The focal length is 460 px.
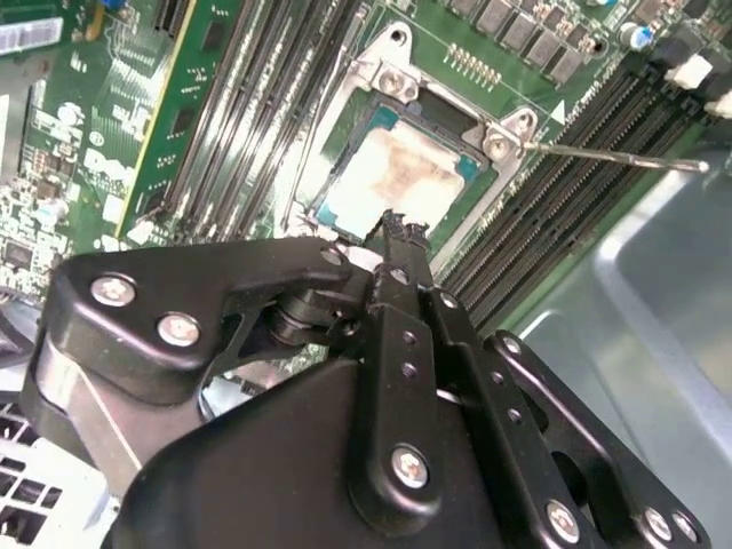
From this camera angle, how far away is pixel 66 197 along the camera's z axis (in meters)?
0.19

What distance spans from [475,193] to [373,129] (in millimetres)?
50

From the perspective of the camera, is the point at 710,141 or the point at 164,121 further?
the point at 710,141

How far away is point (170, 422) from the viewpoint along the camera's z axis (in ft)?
0.22

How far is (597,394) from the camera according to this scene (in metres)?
0.17

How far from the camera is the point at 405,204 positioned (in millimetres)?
179

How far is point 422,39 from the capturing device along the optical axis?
0.15 metres

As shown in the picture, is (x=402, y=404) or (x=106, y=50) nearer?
(x=402, y=404)

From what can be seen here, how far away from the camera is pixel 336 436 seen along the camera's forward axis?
0.07 meters

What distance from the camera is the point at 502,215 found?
7.38 inches

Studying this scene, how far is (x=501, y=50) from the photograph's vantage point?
0.15 meters

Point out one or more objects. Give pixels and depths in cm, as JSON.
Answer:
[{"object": "cpu", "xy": [403, 172], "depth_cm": 17.2}]

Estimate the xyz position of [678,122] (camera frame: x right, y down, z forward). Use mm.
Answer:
(116, -55, 165)

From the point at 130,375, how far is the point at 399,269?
8.2 cm

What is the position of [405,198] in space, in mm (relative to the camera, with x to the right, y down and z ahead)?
(16, -29, 178)

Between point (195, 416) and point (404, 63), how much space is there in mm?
134

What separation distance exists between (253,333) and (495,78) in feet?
0.40

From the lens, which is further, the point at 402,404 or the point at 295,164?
the point at 295,164
